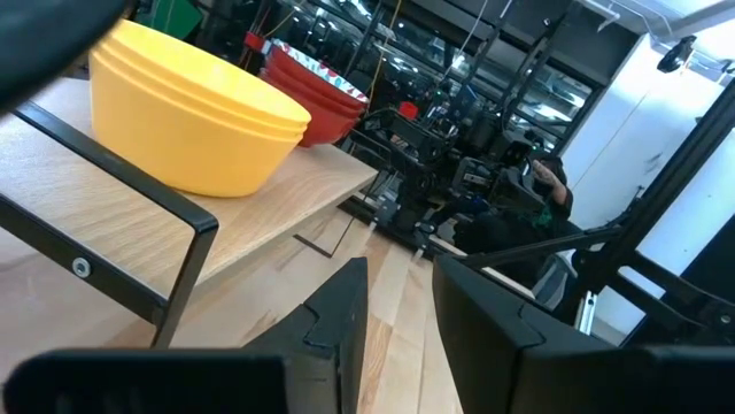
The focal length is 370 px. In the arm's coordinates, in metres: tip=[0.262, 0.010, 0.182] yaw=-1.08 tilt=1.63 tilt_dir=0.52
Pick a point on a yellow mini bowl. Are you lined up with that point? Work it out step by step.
Yellow mini bowl: at (210, 159)
Going straight down, the gripper lands at: (333, 401)
Offset right in the image ~ -0.089 m
Offset up in the image ~ 0.082 m
Image right, in the arm's axes = (cos(yaw), sin(yaw)) = (cos(-1.08), sin(-1.08)) = (0.471, -0.882)
Image up, in the arm's axes = (-sin(yaw), cos(yaw)) = (0.882, 0.471)
Move = offset right * image right + offset up * image up = -0.089 * (0.471, -0.882) + 0.082 * (0.882, 0.471) = (0.030, 0.117) m
Goal = tip + move = (0.262, 0.010) + (0.030, 0.117) = (0.292, 0.127) m
Distance to move = sqrt(0.030**2 + 0.117**2) = 0.121 m
Lined up (within 0.02 m)? 0.121 >= 0.02, so no
